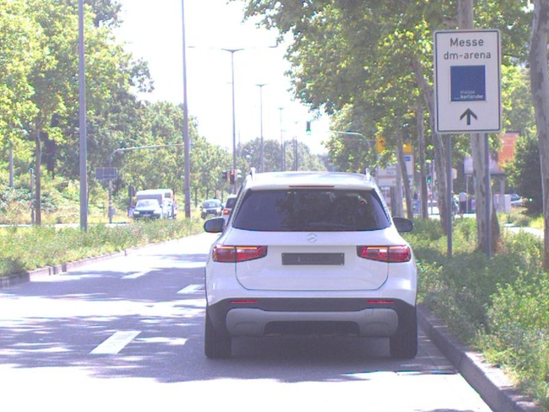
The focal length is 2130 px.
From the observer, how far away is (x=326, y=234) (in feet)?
56.8

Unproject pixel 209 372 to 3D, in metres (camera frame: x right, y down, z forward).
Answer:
(-0.52, 1.32, 16.90)

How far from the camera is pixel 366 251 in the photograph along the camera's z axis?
679 inches

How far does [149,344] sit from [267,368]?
2.81m

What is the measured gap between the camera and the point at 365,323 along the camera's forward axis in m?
17.2

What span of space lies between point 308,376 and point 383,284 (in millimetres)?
1220

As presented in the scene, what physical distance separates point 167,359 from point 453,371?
254cm

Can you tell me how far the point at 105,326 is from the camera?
22492mm

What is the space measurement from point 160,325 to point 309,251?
17.9ft

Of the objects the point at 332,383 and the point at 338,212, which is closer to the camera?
the point at 332,383

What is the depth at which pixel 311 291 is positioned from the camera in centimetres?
1731

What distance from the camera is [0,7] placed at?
7276cm

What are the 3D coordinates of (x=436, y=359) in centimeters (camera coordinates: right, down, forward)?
(137, 129, 1803)

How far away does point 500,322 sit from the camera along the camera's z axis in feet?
59.9

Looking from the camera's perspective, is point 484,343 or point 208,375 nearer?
point 208,375

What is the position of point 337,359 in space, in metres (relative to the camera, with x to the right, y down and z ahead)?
(0.53, 1.31, 18.22)

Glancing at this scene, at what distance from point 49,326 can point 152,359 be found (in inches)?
176

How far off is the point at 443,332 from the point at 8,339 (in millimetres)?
4429

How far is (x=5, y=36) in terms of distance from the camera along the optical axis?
72.4 meters

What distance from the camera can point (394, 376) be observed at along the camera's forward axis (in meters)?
16.3
